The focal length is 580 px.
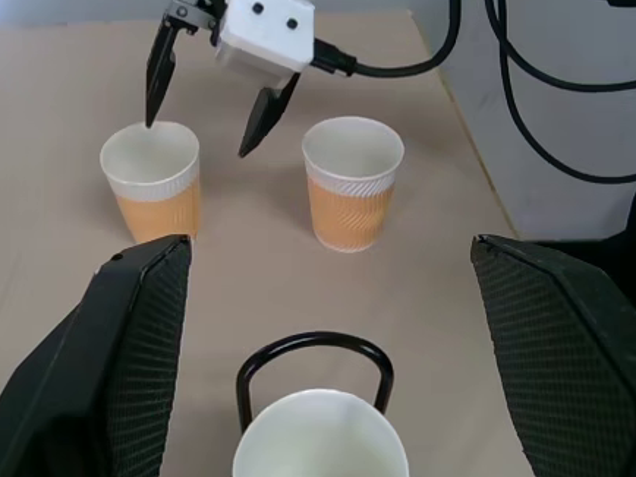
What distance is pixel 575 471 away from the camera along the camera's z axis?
0.075m

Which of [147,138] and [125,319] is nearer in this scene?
[125,319]

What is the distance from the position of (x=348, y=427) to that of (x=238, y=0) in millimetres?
215

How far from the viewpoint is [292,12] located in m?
0.300

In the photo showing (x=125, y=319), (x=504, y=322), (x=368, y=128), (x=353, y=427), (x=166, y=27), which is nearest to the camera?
(x=125, y=319)

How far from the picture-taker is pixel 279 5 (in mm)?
297

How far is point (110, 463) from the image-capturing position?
0.064 meters

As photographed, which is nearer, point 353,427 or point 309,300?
point 353,427

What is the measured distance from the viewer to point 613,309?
74mm

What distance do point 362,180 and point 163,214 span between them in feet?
0.459

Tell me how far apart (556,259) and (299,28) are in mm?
246

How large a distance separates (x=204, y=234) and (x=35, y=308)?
0.432 ft

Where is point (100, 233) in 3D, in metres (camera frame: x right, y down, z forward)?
(-0.170, -0.004, 0.440)

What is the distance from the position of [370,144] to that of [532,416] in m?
0.360

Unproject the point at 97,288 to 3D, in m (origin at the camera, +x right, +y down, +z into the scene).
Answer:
(-0.029, 0.007, 0.074)

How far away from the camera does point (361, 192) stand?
397 millimetres

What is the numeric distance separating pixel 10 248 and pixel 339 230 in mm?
254

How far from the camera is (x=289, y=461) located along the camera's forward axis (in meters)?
0.282

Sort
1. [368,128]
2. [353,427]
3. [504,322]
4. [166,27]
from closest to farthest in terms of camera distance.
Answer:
[504,322], [353,427], [166,27], [368,128]

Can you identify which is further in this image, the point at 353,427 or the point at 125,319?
the point at 353,427

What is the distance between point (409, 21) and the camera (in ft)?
2.226

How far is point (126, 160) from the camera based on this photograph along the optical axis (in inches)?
16.10

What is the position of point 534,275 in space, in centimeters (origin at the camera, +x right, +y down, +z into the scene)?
(3.0, 0.5, 8.5)
